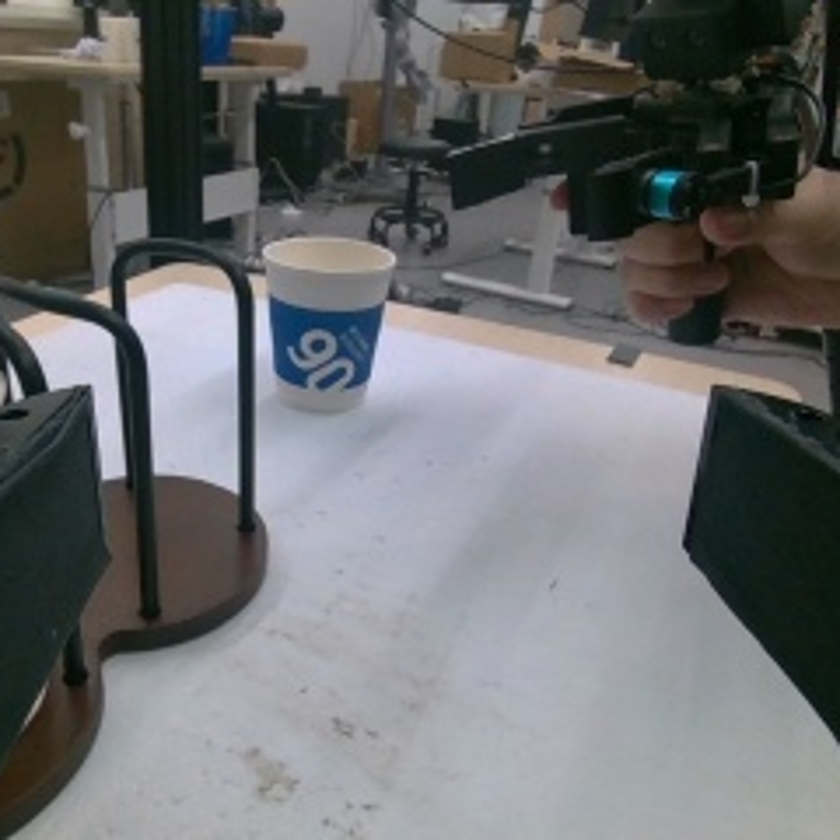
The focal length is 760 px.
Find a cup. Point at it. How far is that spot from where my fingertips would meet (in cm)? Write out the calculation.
Where the fingertips would meet: pixel (394, 470), depth: about 11.4 cm
Cup: pixel (327, 376), depth: about 45.2 cm
Ahead = object depth - fingertip depth = 45.2 - 11.4 = 33.8 cm
Right of the fingertips: about -1.1 cm
Down from the fingertips: about -3.4 cm
Straight-line distance = sqrt(ahead^2 + right^2 + down^2) = sqrt(33.8^2 + (-1.1)^2 + (-3.4)^2) = 34.0 cm
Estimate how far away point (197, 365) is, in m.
0.52
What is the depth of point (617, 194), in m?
0.25
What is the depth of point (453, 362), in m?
0.56
